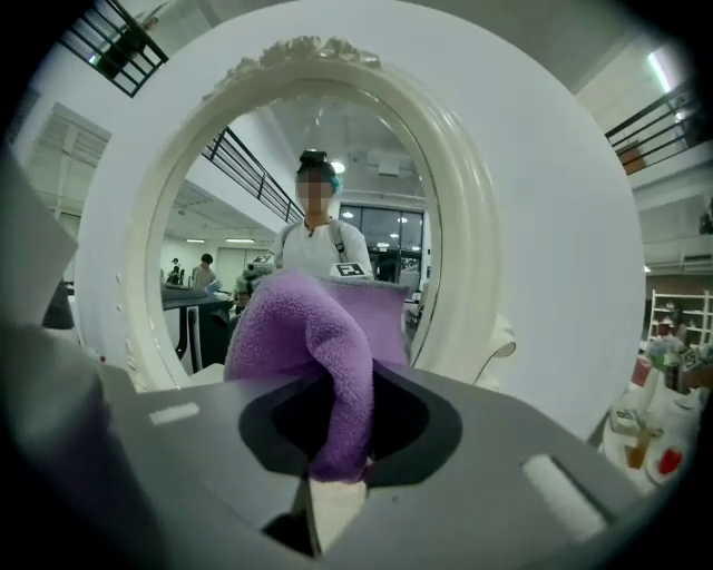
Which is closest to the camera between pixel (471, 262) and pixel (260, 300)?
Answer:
It looks like pixel (260, 300) is nearer.
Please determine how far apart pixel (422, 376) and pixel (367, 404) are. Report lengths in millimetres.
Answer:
33mm
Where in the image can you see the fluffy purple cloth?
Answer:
(316, 335)
